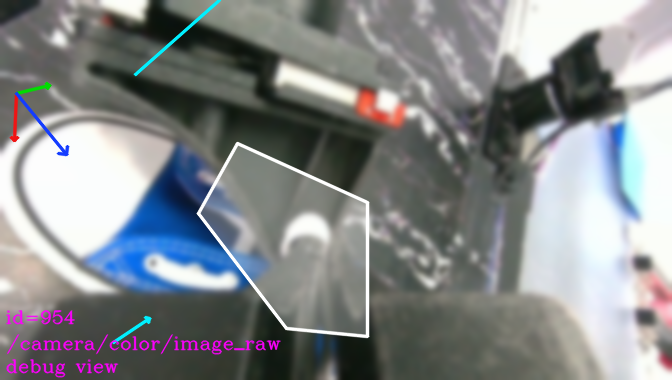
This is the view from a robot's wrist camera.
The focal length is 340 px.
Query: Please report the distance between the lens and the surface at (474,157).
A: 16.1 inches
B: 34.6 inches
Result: A: 16.1 inches
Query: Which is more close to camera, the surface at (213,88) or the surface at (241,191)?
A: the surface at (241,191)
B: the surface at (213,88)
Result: B: the surface at (213,88)
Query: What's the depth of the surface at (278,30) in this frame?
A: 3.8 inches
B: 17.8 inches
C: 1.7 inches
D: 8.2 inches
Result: A: 3.8 inches
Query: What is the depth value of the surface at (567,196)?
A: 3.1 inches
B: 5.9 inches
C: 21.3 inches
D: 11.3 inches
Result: C: 21.3 inches
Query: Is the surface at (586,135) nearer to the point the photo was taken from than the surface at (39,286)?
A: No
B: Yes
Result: A: No
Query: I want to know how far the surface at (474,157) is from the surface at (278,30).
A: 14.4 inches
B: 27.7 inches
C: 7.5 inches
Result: A: 14.4 inches
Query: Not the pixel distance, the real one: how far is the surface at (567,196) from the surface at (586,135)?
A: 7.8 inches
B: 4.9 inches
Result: A: 7.8 inches
